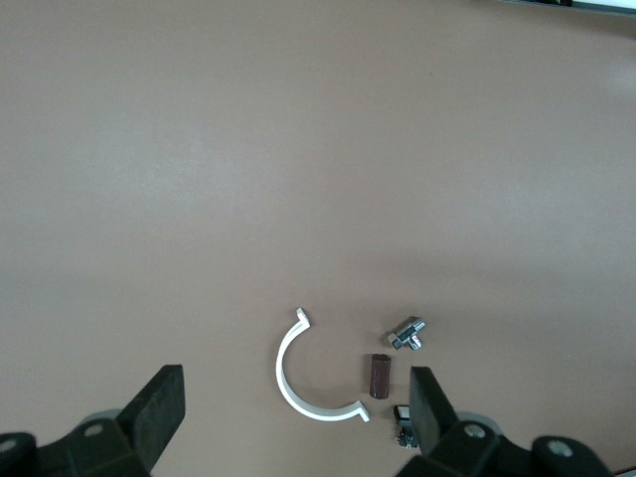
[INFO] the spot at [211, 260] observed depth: 581 mm
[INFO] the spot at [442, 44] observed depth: 565 mm
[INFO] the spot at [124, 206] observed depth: 572 mm
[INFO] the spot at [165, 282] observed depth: 582 mm
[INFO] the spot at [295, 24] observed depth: 558 mm
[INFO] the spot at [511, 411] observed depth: 610 mm
